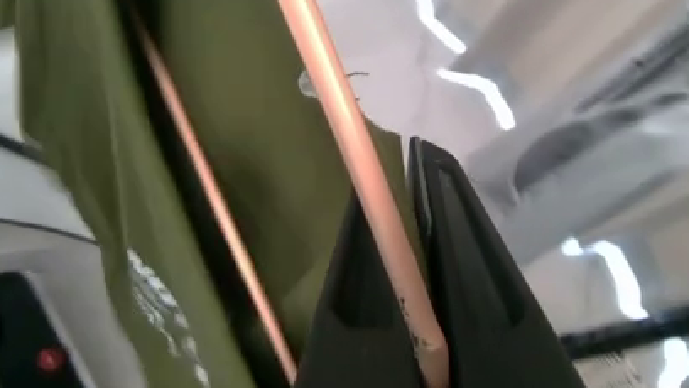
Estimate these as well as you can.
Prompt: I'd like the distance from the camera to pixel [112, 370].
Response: 76.0 centimeters

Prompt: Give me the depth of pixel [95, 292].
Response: 79.5 centimeters

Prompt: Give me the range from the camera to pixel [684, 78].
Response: 40.9 centimeters

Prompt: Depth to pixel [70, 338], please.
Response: 75.4 centimeters

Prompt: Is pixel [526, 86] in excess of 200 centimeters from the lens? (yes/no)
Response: no

